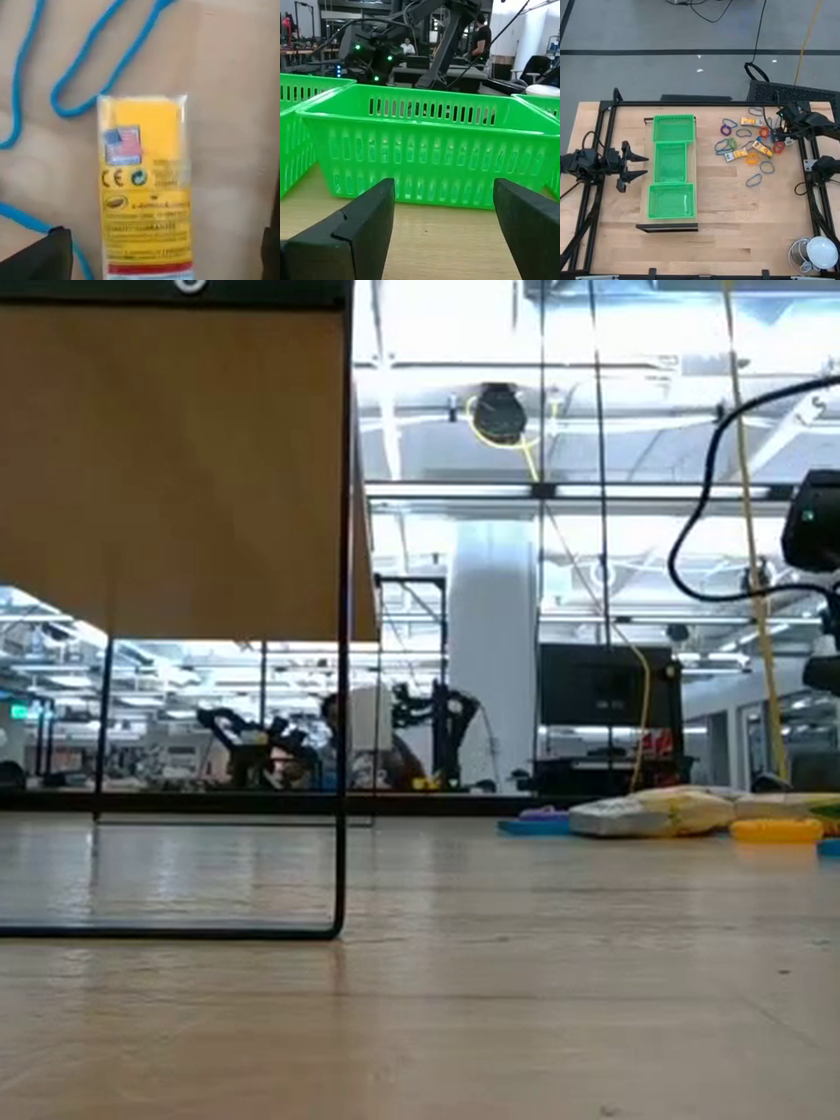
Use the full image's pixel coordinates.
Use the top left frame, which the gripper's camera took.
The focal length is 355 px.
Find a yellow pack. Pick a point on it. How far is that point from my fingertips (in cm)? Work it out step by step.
Where the fingertips would meet: at (166, 242), depth ~ 10.9 cm
Yellow pack: at (143, 220), depth ~ 12.4 cm
Forward = object depth - fingertip depth = 12.4 - 10.9 = 1.5 cm
Right of the fingertips ~ -0.7 cm
Down from the fingertips ~ -0.5 cm
Straight-line distance = sqrt(forward**2 + right**2 + down**2) = sqrt(1.5**2 + (-0.7)**2 + (-0.5)**2) = 1.7 cm
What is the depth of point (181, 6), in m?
0.142
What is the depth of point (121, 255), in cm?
12.4
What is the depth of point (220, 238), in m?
0.145
